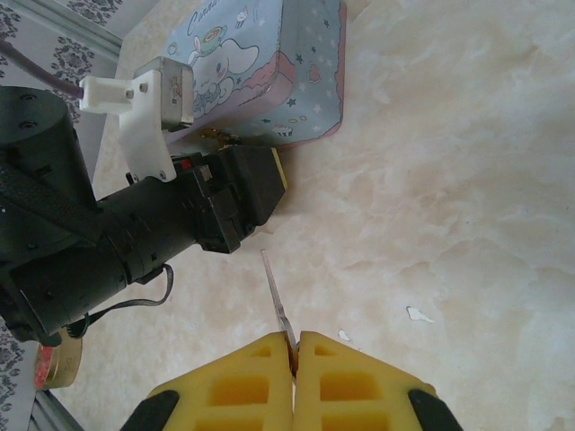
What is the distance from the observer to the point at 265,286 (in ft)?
0.960

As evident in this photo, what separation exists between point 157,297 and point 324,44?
325 mm

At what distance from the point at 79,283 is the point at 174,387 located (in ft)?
0.493

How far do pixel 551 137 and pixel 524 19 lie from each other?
2.88 inches

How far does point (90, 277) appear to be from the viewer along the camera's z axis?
0.190 metres

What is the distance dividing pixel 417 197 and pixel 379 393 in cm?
17.2

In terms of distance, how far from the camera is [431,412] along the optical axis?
0.057 m

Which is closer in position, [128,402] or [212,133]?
[212,133]

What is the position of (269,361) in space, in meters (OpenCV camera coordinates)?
(-0.004, 0.030, 0.075)

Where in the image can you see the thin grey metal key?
(274, 296)

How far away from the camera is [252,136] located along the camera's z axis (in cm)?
28.3

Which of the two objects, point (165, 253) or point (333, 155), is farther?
point (333, 155)

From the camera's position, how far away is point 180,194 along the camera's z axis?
0.234 m

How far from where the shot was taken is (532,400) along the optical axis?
158 mm

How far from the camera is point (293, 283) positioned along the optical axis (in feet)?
0.894

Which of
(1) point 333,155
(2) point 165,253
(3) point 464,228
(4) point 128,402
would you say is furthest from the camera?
(4) point 128,402

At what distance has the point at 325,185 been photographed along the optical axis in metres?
0.270

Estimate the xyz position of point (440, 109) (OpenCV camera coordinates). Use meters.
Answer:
(0.095, -0.068, 0.217)
